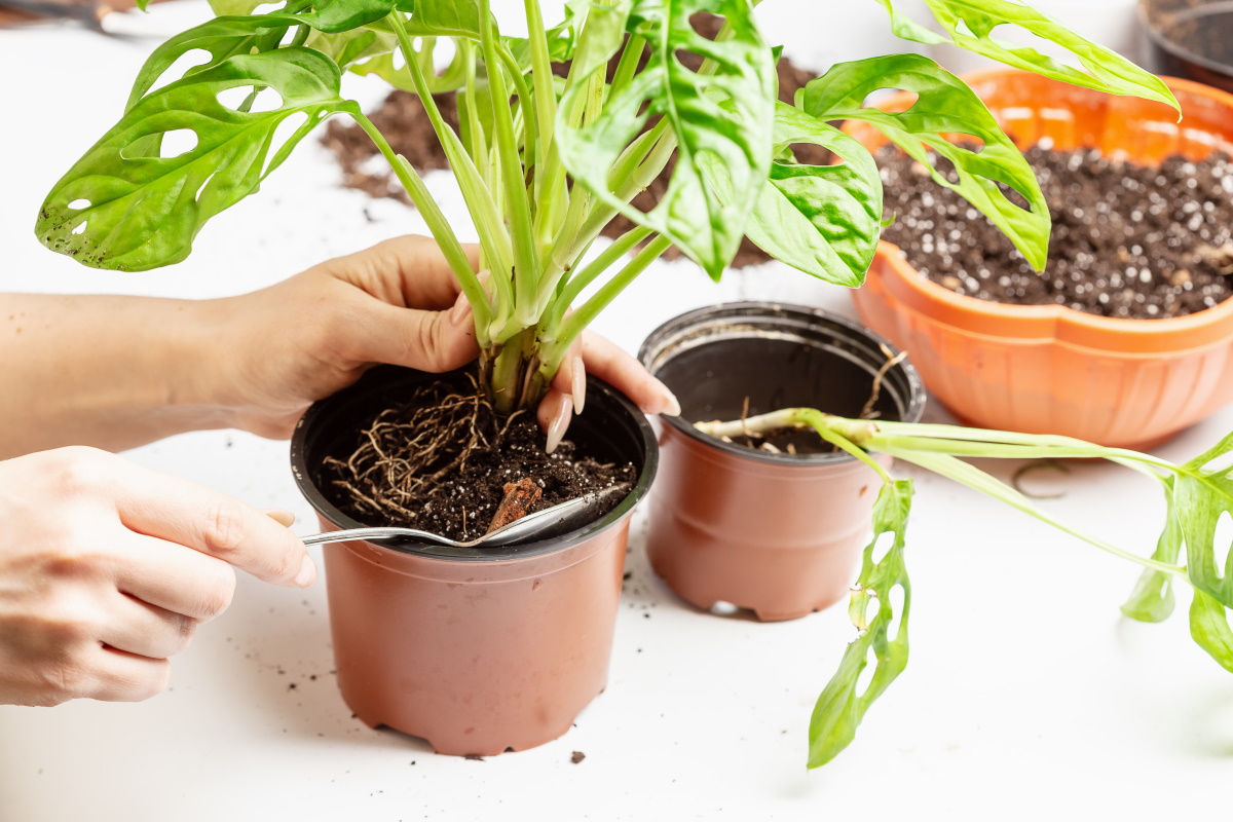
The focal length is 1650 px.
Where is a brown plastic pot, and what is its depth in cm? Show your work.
Pixel: (473, 600)
Edge pixels: (432, 375), (483, 752)
Span in pixels = sqrt((483 - 432)^2 + (752 - 375)^2) = 380 px
Physical span: about 15.8 cm
Distance = focal length * physical span / span in pixels = 1650 * 15.8 / 380 = 68.6 cm
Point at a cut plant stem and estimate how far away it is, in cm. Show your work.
Pixel: (943, 456)
Edge pixels: (699, 422), (1184, 570)
Span in pixels = sqrt((1184 - 699)^2 + (570 - 422)^2) = 507 px
Physical span: about 22.0 cm
Distance = focal length * physical span / span in pixels = 1650 * 22.0 / 507 = 71.6 cm
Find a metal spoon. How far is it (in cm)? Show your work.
Pixel: (501, 535)
Edge pixels: (304, 543), (628, 490)
Span in pixels = sqrt((628 - 304)^2 + (543 - 490)^2) = 328 px
Physical span: about 12.9 cm
Distance = focal length * physical span / span in pixels = 1650 * 12.9 / 328 = 64.9 cm
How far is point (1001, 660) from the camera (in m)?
0.78
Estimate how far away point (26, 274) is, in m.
0.97
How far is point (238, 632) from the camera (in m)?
0.77
